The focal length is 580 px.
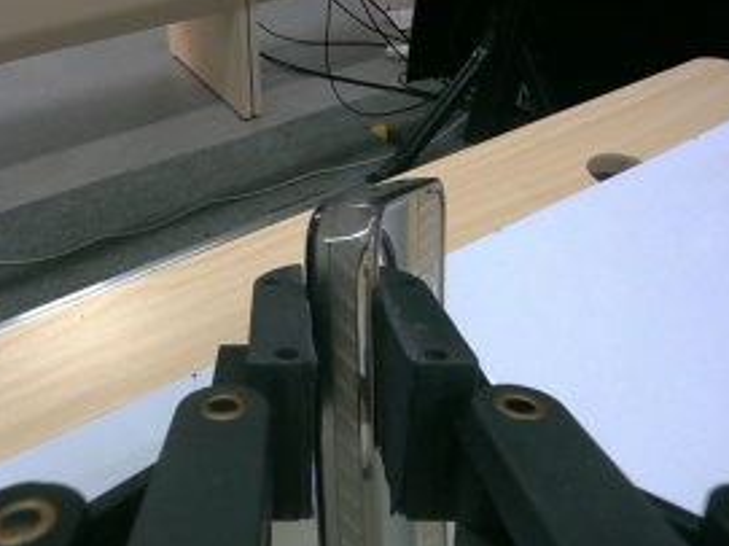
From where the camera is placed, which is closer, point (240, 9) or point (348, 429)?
point (348, 429)

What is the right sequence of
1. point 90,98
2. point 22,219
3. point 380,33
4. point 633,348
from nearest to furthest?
point 633,348 → point 22,219 → point 90,98 → point 380,33

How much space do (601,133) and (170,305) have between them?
0.37 m

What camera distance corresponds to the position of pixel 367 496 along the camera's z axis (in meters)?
0.10

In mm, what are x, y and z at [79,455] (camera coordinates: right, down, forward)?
(-123, 79, 237)

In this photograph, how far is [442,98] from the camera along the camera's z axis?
1487 millimetres

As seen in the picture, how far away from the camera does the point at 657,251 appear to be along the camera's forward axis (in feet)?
1.20

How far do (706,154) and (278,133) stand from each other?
1.38 metres

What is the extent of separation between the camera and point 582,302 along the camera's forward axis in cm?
32.9

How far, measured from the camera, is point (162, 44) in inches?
82.55

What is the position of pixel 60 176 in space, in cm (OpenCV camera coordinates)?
(-82.4, -26.4, 148.3)

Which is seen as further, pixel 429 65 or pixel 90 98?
pixel 90 98

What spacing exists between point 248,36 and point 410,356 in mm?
1659

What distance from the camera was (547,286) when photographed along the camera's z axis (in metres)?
0.34

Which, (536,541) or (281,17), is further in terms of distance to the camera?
(281,17)

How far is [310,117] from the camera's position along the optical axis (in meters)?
1.77

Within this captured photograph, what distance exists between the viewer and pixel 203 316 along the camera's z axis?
32.6 centimetres

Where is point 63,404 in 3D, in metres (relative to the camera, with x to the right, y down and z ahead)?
(-0.152, 0.067, 0.276)

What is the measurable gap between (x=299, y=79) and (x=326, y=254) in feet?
6.42

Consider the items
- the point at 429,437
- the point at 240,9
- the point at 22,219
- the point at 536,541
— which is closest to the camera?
the point at 536,541

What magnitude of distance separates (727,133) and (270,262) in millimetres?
359

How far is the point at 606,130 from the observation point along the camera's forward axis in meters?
0.51

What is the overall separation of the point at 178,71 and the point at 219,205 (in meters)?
0.77
